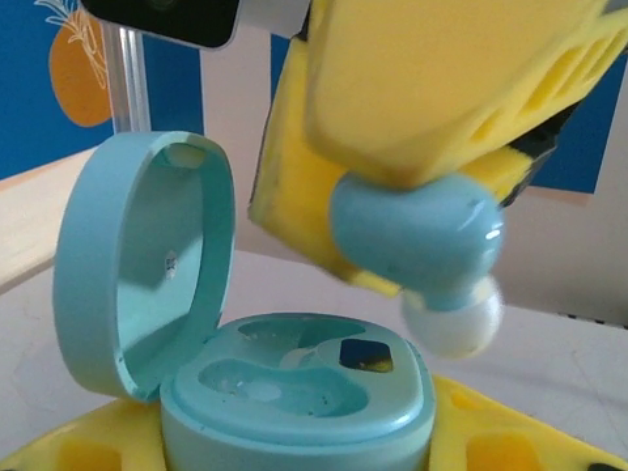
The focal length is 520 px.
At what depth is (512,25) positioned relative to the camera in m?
0.06

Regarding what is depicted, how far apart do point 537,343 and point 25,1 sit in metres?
0.70

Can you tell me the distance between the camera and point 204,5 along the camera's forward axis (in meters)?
0.13

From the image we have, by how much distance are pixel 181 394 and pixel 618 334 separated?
0.62m

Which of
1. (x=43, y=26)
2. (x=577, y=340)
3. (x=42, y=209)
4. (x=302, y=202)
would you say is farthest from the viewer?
(x=42, y=209)

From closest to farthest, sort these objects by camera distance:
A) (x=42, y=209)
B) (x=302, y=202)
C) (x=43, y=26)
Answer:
(x=302, y=202)
(x=43, y=26)
(x=42, y=209)

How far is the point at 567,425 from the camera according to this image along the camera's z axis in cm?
44.8

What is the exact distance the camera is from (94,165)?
0.208 feet

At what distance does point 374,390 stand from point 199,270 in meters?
0.05

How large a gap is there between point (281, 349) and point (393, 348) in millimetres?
19

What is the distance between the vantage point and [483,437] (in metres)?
0.07

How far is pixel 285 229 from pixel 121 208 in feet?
0.07

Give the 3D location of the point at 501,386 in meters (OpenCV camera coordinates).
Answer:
(0.175, 0.141, 0.491)

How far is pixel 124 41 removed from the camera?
728 mm

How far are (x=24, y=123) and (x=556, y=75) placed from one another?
693 mm

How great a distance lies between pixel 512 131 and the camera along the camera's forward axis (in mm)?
69

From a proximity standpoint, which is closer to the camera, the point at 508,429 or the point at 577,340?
the point at 508,429

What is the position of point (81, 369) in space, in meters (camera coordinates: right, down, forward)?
(-0.030, 0.017, 0.065)

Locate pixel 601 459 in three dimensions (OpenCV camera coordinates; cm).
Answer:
(3.5, 2.8, 6.5)

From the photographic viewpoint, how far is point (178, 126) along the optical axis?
2.558 ft

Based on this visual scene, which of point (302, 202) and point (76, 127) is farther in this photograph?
point (76, 127)

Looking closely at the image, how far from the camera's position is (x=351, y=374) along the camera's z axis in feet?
0.24

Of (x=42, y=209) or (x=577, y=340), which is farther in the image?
(x=42, y=209)
